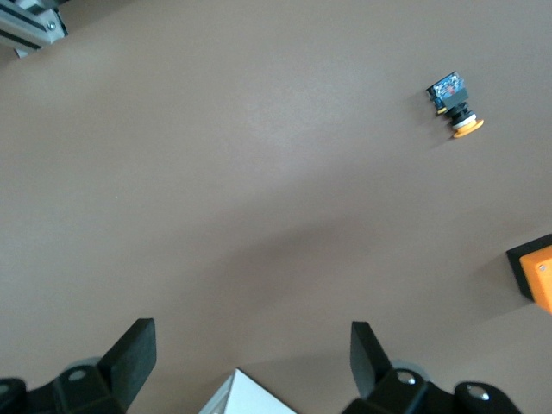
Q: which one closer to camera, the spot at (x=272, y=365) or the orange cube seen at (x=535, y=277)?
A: The orange cube seen at (x=535, y=277).
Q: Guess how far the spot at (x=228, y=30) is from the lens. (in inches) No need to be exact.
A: Roughly 18 inches.
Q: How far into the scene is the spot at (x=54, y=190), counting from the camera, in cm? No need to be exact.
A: Roughly 51 centimeters.
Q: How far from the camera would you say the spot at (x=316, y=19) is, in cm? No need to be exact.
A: Roughly 45 centimeters.
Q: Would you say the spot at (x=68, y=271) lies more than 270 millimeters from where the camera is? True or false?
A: True.
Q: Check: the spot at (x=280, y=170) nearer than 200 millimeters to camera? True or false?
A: False.
